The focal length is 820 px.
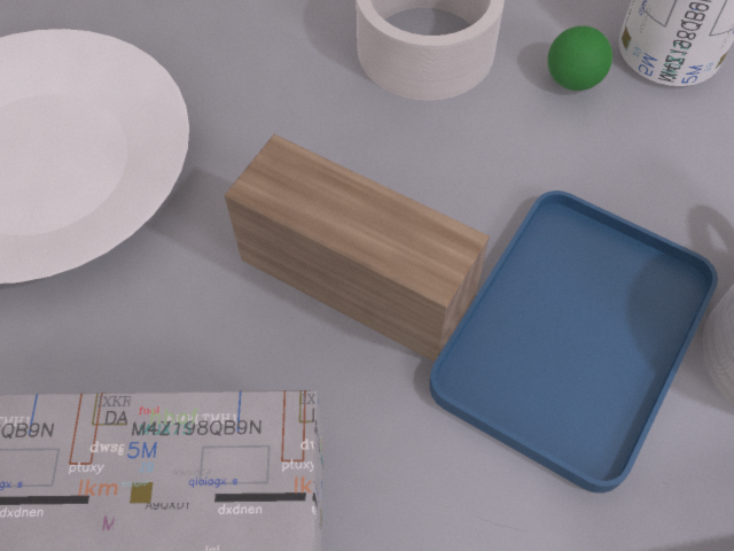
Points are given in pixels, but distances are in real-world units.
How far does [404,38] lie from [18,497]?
32.3 cm

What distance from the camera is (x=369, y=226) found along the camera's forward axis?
0.401 m

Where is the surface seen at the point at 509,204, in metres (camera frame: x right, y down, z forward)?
(0.085, -0.042, 0.488)

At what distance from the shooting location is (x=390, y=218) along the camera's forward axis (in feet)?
1.322

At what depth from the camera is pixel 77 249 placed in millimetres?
456

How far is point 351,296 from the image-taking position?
0.427 m

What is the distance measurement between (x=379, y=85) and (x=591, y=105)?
137 millimetres

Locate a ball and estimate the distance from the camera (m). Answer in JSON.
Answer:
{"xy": [579, 57], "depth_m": 0.499}

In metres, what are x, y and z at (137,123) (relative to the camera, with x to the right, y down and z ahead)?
(-0.143, -0.094, 0.509)

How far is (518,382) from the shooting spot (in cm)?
42.9

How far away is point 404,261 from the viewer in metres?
0.391

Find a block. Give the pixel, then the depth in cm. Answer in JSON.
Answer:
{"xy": [356, 245], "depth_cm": 39.6}

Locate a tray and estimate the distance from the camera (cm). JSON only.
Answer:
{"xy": [575, 340], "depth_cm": 44.1}

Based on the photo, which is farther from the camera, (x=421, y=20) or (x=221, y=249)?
(x=421, y=20)

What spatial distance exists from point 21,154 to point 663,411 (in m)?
0.400

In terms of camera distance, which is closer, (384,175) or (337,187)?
(337,187)

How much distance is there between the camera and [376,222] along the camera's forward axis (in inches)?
15.83

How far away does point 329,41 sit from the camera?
0.553m

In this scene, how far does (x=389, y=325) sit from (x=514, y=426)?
0.082 m

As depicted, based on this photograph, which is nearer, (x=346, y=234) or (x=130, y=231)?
(x=346, y=234)
